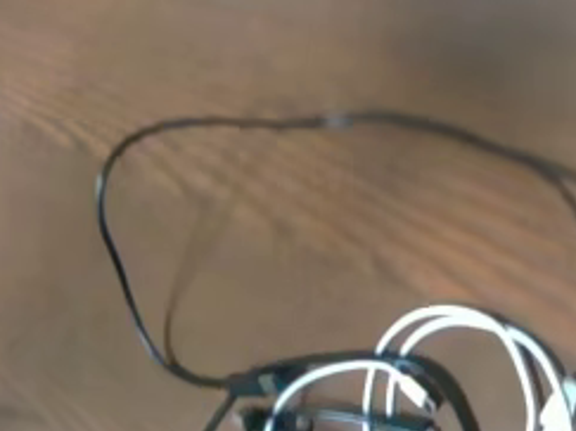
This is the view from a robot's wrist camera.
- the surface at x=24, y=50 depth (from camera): 744 mm
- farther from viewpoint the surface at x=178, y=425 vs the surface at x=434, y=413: the surface at x=178, y=425
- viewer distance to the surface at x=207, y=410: 481 mm
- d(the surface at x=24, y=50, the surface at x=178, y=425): 408 mm
